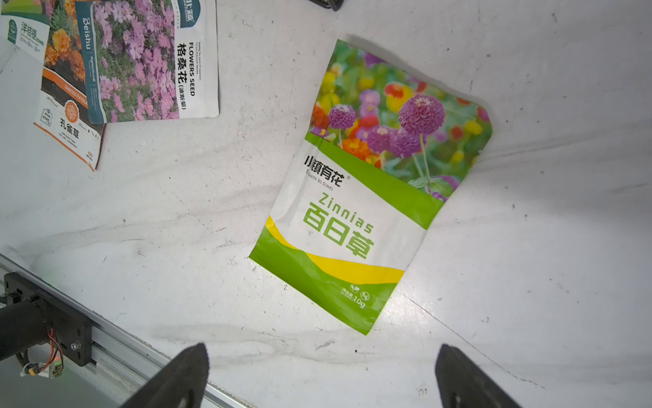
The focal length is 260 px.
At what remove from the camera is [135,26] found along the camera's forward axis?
263 millimetres

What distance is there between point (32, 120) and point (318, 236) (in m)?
0.422

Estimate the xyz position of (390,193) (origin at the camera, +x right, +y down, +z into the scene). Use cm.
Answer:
(4.6, -0.7, 19.1)

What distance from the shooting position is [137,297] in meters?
0.314

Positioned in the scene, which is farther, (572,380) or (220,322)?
(220,322)

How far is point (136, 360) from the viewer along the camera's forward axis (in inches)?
12.98

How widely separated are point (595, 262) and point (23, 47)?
2.006 ft

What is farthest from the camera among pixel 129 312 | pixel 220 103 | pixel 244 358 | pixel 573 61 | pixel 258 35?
pixel 129 312

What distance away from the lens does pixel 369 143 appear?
7.55 inches

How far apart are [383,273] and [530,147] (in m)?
0.123

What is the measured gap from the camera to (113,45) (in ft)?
0.907

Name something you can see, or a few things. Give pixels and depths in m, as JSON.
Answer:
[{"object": "green zinnia seed bag", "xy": [362, 203], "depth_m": 0.198}]

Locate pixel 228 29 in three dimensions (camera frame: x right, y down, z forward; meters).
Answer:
(-0.084, -0.139, 0.230)

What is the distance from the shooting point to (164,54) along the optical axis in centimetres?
25.6

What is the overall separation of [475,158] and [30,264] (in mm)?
593

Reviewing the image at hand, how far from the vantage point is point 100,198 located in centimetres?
31.6

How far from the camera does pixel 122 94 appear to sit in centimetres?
28.1
